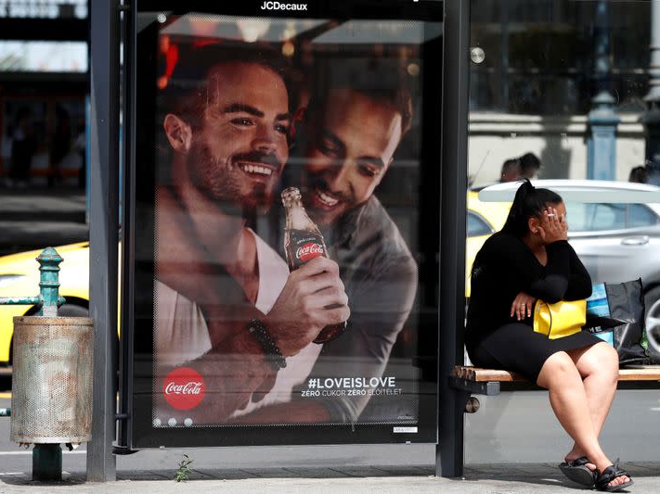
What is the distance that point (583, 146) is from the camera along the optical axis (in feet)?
39.4

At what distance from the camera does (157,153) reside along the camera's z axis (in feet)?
34.1

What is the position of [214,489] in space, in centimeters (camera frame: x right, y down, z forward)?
(-52, 110, 1035)

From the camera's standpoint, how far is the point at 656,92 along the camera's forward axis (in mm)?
12299

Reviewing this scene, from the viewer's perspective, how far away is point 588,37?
40.2 ft

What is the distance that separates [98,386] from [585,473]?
222 cm

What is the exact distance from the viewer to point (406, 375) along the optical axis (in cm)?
1088

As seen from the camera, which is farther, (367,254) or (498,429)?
(498,429)

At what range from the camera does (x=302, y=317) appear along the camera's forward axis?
1064 centimetres

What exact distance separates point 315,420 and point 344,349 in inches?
14.2

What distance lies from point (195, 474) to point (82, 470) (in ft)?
3.41

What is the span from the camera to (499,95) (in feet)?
39.0

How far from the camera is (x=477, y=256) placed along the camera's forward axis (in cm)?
1088

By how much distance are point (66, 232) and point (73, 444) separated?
22472mm

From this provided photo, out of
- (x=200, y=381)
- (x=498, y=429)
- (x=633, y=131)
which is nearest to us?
(x=200, y=381)

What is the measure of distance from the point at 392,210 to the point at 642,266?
3156mm

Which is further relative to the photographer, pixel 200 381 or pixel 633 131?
pixel 633 131

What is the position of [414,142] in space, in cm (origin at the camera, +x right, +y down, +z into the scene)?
(40, -50, 1087)

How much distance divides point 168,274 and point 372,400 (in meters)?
1.16

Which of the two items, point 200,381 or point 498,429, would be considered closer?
point 200,381

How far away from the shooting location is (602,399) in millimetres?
10488

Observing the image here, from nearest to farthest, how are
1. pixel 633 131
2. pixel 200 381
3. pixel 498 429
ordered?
pixel 200 381, pixel 633 131, pixel 498 429

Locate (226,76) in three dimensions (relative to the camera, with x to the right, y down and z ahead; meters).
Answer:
(-0.47, -0.78, 10.46)
